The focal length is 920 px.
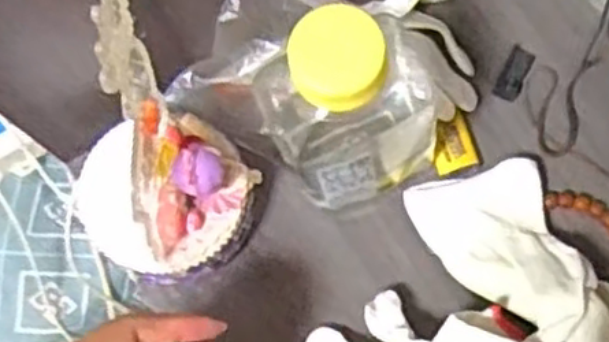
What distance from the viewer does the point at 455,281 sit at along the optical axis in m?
0.491

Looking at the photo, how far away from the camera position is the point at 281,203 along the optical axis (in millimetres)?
521

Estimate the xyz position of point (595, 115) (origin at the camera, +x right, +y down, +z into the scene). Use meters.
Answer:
(0.170, -0.033, 0.528)

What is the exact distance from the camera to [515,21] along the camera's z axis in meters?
0.540

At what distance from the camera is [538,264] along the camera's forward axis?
1.521 feet

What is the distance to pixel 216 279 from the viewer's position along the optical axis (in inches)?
20.25

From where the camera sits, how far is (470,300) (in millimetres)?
487

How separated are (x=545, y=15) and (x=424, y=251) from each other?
0.520 feet

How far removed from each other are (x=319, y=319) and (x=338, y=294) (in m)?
0.017

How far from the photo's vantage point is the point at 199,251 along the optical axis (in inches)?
19.15

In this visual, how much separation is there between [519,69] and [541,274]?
0.433 ft

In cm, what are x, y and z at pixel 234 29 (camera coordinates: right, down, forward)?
(-3.6, -7.4, 50.0)

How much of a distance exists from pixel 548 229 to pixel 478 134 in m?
0.068

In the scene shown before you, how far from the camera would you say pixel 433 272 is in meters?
0.497

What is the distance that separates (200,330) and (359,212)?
140mm

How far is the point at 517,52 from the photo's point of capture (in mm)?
535

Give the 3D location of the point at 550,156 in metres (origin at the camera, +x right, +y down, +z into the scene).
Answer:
(0.140, -0.008, 0.515)

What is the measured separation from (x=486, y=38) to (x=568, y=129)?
0.073m
